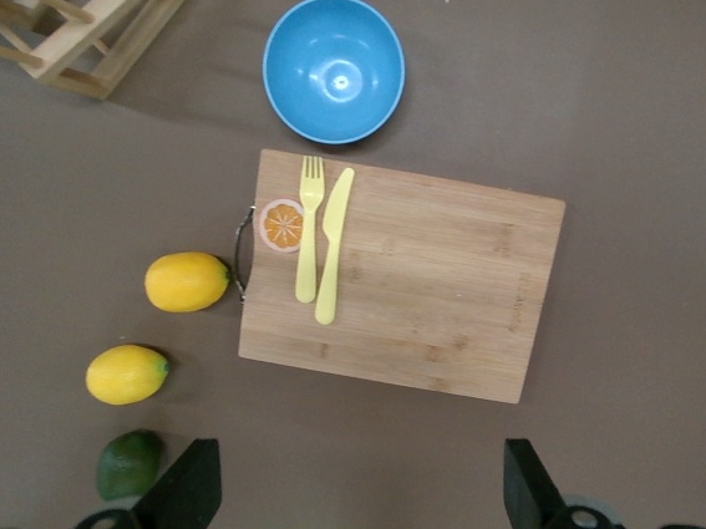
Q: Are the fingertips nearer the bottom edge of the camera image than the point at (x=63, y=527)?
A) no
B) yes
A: A
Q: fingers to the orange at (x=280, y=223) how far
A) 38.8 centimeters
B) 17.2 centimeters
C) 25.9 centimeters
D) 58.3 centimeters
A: A
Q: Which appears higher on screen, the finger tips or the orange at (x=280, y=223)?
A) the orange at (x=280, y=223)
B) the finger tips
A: A
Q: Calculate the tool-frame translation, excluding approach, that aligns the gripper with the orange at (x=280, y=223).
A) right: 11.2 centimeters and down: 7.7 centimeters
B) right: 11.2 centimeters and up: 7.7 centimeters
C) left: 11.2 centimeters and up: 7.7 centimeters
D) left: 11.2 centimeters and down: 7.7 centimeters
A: C
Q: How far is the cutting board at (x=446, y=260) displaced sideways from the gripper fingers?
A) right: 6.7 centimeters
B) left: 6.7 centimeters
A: A
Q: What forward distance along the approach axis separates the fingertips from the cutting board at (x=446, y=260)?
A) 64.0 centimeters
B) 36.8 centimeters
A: B
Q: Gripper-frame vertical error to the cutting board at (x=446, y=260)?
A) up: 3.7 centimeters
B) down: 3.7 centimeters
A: A
